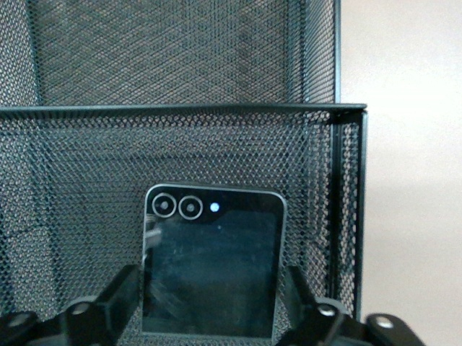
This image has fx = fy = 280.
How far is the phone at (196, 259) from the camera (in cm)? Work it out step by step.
Real span ≈ 7.4 cm
Edges: (143, 257), (278, 264)
Span in pixels = √((278 - 143)² + (264 - 257)²) = 135 px
Depth = focal length · real span / span in pixels = 280 · 7.4 / 135 = 15.3 cm
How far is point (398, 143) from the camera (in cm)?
27.8
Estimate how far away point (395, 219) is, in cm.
28.7
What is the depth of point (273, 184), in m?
0.275
